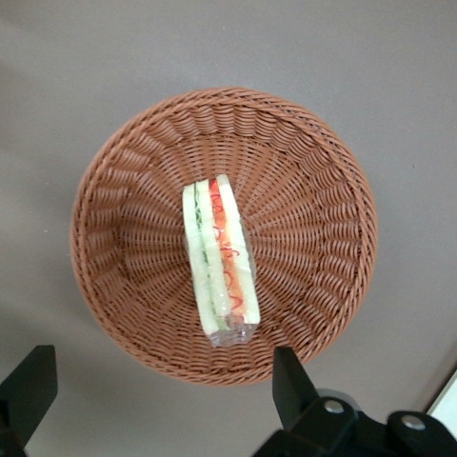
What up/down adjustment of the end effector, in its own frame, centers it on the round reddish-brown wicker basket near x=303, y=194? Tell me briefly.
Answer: You'd move 2.2 inches up.
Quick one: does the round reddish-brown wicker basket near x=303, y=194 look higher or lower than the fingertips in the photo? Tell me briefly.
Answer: The round reddish-brown wicker basket near x=303, y=194 is higher in the photo.
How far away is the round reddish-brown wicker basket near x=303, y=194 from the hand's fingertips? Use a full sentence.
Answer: The gap between the jaw tips and the round reddish-brown wicker basket is about 10.5 inches.
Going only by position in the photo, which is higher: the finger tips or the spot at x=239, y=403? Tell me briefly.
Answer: The finger tips are higher in the photo.
